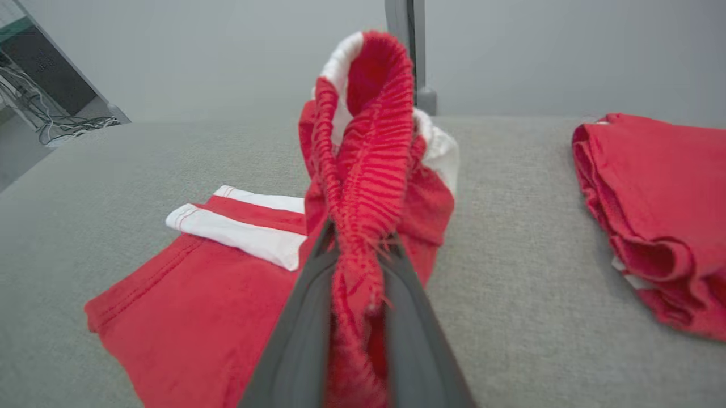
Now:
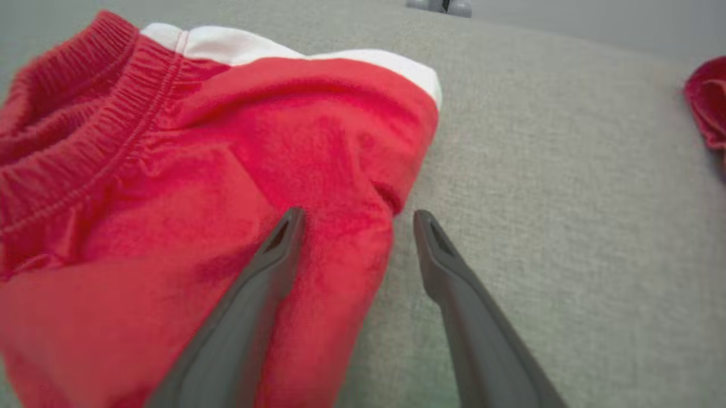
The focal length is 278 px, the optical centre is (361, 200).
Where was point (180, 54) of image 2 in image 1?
[219, 195]
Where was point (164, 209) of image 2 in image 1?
[215, 287]
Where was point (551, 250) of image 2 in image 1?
[449, 285]
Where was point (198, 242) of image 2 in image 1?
[234, 304]
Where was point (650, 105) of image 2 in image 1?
[539, 167]
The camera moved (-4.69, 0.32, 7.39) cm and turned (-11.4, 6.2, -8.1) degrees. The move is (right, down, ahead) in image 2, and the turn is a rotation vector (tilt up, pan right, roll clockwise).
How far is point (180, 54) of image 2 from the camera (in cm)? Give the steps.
Same point in image 1: (219, 195)
Lens distortion: small
With the camera's turn undone = (219, 195) rotated by (11.4, -6.2, 8.1) degrees = (180, 112)
Parallax in y = 112 - 54 = 58 px
Pixels from centre = 112 - 200 = -88 px
Depth = (focal length * move down - pixels from centre * move ahead) / parallax = (278 * 0.32 - (-88) * 7.39) / 58 = (88.96 - (-650.32)) / 58 = 739.28 / 58 = 12.7 cm
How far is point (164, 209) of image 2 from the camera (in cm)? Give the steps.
Same point in image 1: (215, 287)
Lens distortion: small
With the camera's turn undone = (215, 287) rotated by (11.4, -6.2, 8.1) degrees = (173, 209)
Parallax in x = 173 - 164 = 9 px, too small to triangulate
Depth: about 10.8 cm
